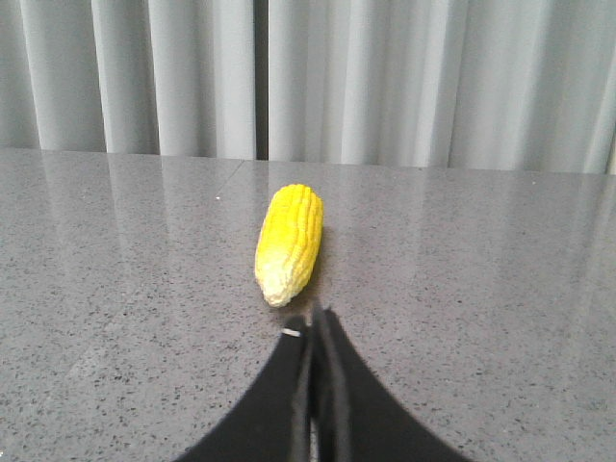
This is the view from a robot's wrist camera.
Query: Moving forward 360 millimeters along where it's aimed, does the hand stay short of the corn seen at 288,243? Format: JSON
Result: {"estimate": false}
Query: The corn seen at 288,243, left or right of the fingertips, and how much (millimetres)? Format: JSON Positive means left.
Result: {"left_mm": 16}
